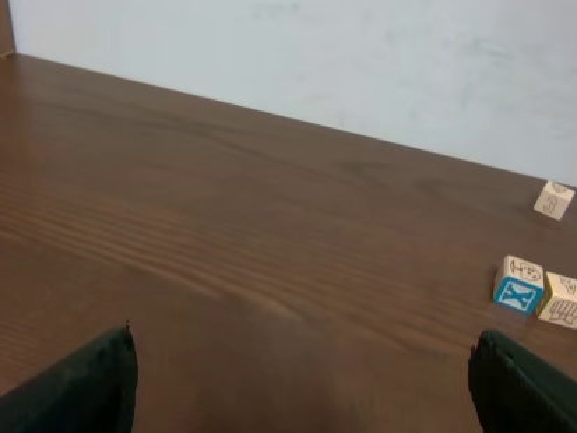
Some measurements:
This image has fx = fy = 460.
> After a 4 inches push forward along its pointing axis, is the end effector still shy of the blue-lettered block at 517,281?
yes
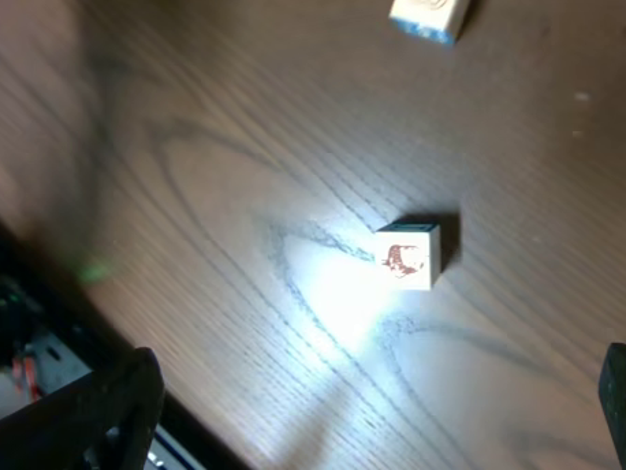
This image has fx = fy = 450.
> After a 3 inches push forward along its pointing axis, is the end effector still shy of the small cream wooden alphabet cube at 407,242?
yes
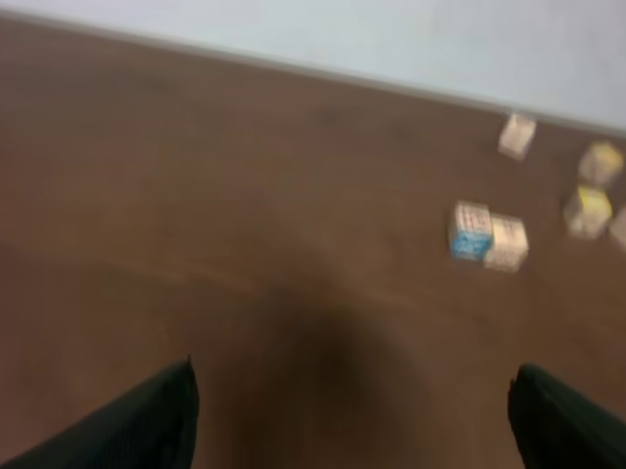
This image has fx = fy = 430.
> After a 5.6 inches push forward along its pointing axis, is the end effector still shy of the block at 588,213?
yes
